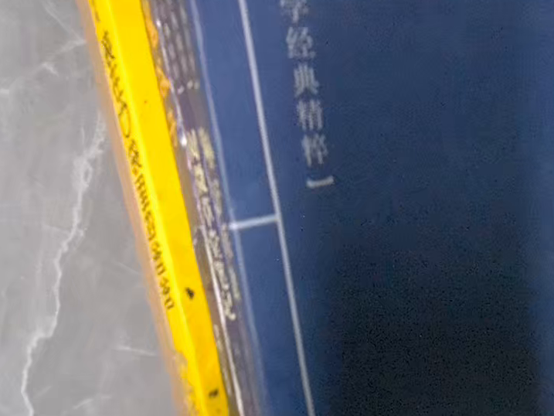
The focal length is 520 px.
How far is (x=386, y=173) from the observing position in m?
0.091

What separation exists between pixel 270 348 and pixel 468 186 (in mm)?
47

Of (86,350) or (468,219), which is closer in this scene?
(468,219)

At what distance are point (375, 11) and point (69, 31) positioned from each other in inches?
4.14

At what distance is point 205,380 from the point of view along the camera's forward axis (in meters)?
0.121

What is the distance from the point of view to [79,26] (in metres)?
0.164

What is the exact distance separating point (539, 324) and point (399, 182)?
4.5cm

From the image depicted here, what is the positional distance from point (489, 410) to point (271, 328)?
0.051 meters

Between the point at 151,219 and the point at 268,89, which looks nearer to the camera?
the point at 268,89

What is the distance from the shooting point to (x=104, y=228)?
0.531ft

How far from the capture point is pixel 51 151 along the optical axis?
15.7 centimetres

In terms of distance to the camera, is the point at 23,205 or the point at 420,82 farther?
the point at 23,205

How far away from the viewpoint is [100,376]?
0.515ft

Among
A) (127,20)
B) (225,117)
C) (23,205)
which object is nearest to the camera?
(225,117)

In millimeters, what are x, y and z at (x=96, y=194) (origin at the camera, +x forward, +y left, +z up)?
(162, 52, 3)

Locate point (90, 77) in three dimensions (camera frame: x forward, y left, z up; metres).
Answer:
(0.164, 0.053, 0.034)

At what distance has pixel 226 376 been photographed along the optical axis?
11.6 cm

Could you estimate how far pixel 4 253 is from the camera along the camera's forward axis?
149mm

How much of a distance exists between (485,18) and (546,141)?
0.026 metres

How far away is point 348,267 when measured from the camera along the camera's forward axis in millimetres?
89

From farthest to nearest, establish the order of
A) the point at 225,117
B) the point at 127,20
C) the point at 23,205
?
the point at 23,205 → the point at 127,20 → the point at 225,117

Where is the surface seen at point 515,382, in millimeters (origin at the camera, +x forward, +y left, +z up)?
(102, -51, -34)
